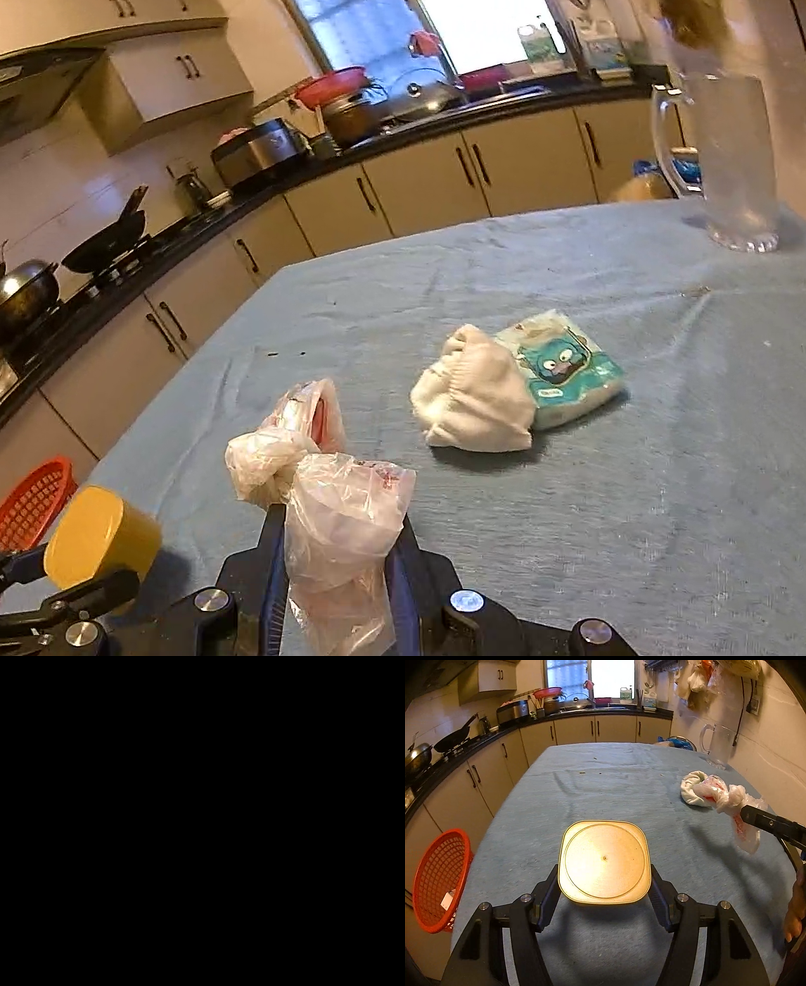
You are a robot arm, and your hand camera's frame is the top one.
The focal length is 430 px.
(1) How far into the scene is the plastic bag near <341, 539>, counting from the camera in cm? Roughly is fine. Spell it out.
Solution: ten centimetres
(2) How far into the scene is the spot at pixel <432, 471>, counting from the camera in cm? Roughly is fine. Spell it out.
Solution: twenty-one centimetres
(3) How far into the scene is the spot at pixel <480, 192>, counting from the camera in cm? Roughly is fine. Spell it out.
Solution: one hundred thirty-five centimetres
